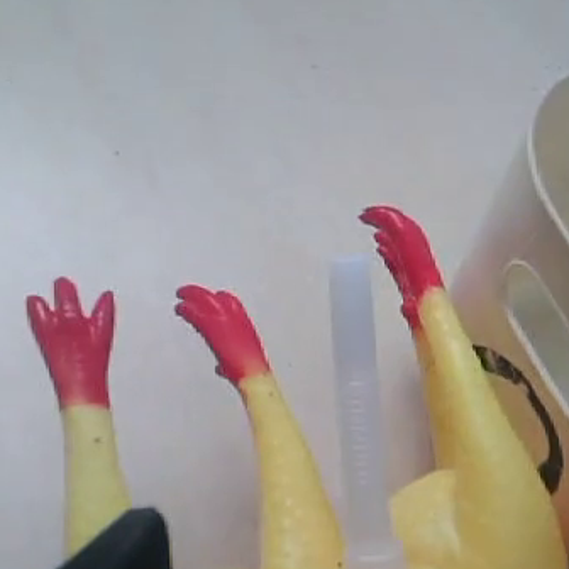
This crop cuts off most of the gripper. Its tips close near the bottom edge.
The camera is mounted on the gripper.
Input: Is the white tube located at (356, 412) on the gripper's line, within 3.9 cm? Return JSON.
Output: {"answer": true}
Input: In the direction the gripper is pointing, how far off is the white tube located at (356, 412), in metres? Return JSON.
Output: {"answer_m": 0.11}
